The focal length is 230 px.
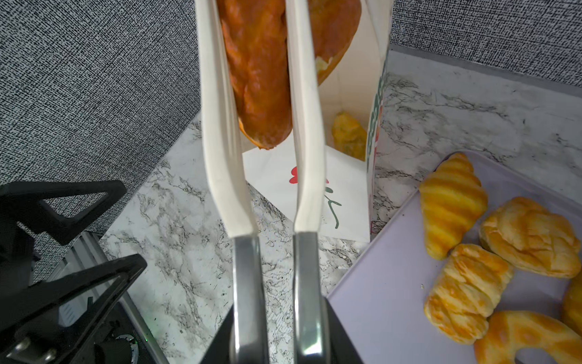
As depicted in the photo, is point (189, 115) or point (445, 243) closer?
point (445, 243)

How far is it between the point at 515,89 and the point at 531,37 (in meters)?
0.074

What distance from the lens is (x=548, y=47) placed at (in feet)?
1.214

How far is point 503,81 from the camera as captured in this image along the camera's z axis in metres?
0.398

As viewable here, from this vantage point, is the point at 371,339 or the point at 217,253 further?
the point at 217,253

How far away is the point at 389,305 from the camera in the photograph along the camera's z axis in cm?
33.1

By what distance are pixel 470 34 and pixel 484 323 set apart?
1.429ft

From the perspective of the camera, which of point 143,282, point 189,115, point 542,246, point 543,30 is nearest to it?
point 542,246

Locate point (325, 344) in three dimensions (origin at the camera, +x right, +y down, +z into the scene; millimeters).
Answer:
(10, 44, 67)

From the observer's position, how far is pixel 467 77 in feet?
1.374

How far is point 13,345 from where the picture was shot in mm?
120

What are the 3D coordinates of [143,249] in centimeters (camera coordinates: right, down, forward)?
(-32.2, 13.8, 49.1)

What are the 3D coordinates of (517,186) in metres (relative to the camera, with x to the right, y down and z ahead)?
(0.321, 0.006, 0.337)

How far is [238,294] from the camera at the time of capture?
65mm

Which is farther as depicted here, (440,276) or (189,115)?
(189,115)

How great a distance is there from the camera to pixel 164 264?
18.22 inches

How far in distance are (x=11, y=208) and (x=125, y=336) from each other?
344 mm

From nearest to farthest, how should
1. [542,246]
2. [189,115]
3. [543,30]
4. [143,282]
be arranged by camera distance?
[542,246] < [543,30] < [143,282] < [189,115]

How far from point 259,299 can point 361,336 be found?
329 mm

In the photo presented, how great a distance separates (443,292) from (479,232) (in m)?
0.103

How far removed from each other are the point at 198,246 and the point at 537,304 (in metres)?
0.513

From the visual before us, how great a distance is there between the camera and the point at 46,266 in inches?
20.79

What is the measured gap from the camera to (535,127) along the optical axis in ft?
1.185
